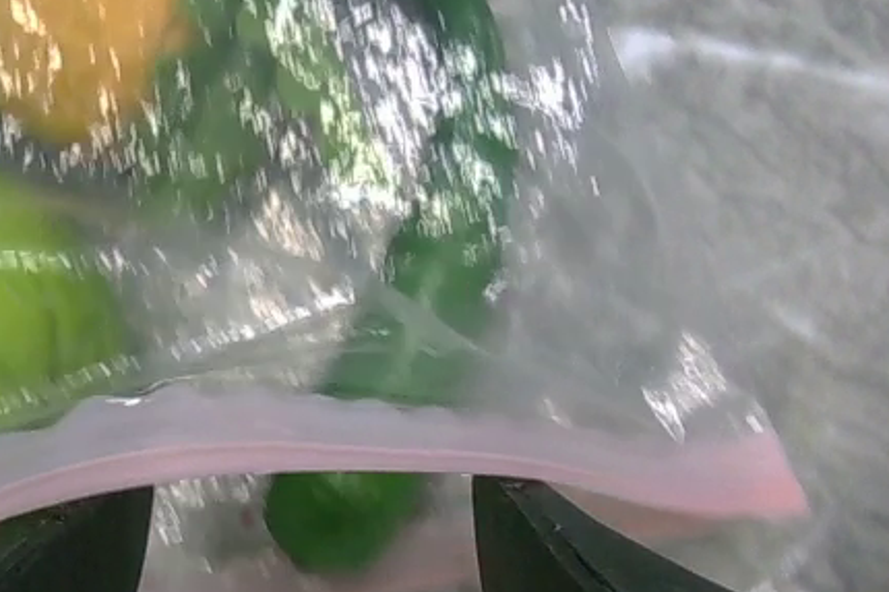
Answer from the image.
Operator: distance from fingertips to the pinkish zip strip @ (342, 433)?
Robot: 0.8 inches, roughly.
